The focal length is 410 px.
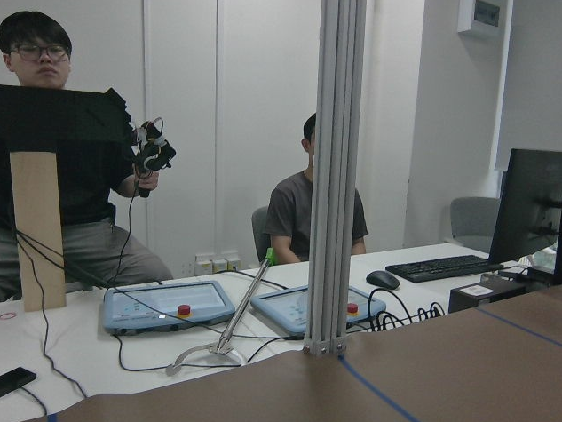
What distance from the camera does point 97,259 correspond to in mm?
1319

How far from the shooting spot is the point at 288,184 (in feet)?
5.45

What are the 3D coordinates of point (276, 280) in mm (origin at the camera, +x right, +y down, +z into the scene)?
(-12, 193, 1147)

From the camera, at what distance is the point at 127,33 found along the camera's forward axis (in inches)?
78.66

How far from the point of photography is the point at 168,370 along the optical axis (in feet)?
2.31

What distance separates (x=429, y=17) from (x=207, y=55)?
3.960ft

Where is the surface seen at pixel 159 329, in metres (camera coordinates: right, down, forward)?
(-0.252, 0.245, 0.853)

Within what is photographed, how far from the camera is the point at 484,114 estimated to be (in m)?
2.57

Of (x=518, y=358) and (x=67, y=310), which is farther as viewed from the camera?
(x=67, y=310)

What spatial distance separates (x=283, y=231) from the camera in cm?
161.2

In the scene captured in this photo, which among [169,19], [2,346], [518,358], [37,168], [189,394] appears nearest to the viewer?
[189,394]

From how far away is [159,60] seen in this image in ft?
6.86

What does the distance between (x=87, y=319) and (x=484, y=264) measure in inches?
45.54

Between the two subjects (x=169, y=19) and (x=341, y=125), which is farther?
(x=169, y=19)

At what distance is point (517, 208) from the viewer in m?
1.06

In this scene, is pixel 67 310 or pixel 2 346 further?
pixel 67 310

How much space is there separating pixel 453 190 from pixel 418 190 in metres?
0.30

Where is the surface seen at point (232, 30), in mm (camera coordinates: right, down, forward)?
(-266, -983, 2252)

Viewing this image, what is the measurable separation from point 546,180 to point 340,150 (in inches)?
33.69

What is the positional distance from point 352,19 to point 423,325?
1.671 ft

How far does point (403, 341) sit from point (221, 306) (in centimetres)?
43.1

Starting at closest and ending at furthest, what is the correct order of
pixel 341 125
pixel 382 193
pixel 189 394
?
pixel 189 394
pixel 341 125
pixel 382 193

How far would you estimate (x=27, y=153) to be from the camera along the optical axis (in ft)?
2.97
